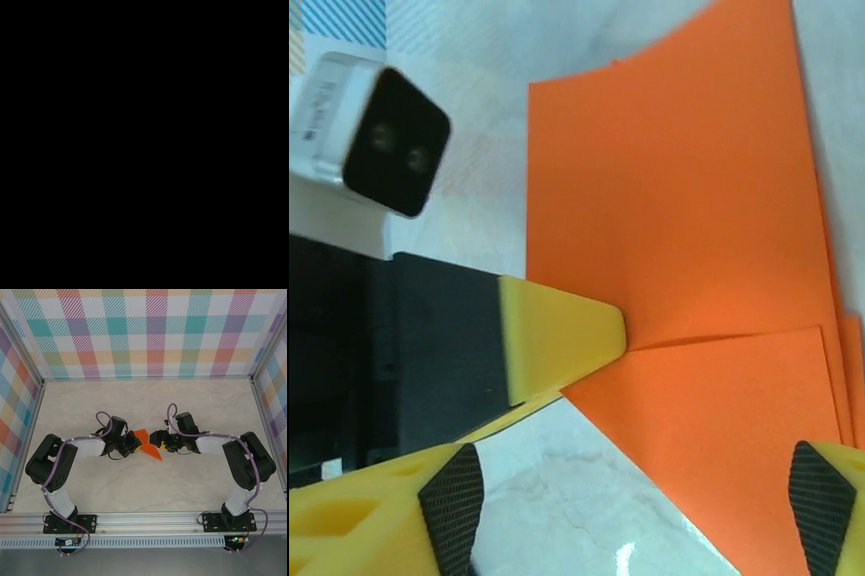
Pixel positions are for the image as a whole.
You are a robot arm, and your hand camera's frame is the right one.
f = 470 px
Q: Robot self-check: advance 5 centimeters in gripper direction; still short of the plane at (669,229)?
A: Yes
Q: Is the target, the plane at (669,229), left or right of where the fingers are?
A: Right
